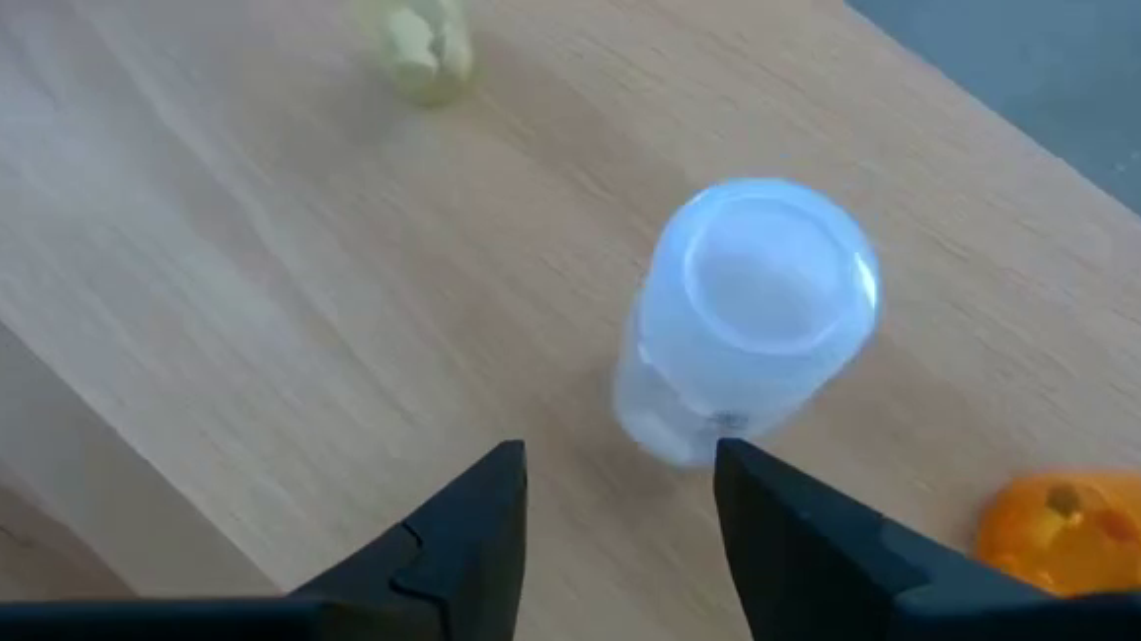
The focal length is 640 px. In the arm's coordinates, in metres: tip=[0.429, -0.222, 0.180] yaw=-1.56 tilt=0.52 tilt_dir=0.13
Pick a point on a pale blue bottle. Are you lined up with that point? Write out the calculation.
Pale blue bottle: pixel (747, 316)
Spot straight below the gripper: (628, 463)
Error right in the picture ≈ 0.016 m
Error up in the picture ≈ 0.021 m
Picture right, in the arm's axes = (cos(yaw), sin(yaw)) = (cos(-1.56), sin(-1.56)) = (0.011, -1.000)
Picture up, in the arm's axes = (-sin(yaw), cos(yaw)) = (1.000, 0.011)
Move = error right * picture right + error up * picture up = 0.016 * (0.011, -1.000) + 0.021 * (1.000, 0.011) = (0.021, -0.016) m
Goal = tip + move = (0.429, -0.222) + (0.021, -0.016) = (0.450, -0.238) m
Distance to move = sqrt(0.021^2 + (-0.016)^2) = 0.026 m
Lined up (within 0.02 m)? 0.026 >= 0.02, so no
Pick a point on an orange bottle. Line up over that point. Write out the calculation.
Orange bottle: pixel (1063, 529)
Spot straight below the gripper: (628, 463)
Error right in the picture ≈ 0.089 m
Error up in the picture ≈ -0.014 m
Picture right, in the arm's axes = (cos(yaw), sin(yaw)) = (cos(-1.56), sin(-1.56)) = (0.011, -1.000)
Picture up, in the arm's axes = (-sin(yaw), cos(yaw)) = (1.000, 0.011)
Move = error right * picture right + error up * picture up = 0.089 * (0.011, -1.000) + (-0.014) * (1.000, 0.011) = (-0.013, -0.089) m
Goal = tip + move = (0.429, -0.222) + (-0.013, -0.089) = (0.416, -0.311) m
Distance to move = sqrt((-0.013)^2 + (-0.089)^2) = 0.090 m
Lined up already (within 0.02 m)? 0.090 >= 0.02, so no
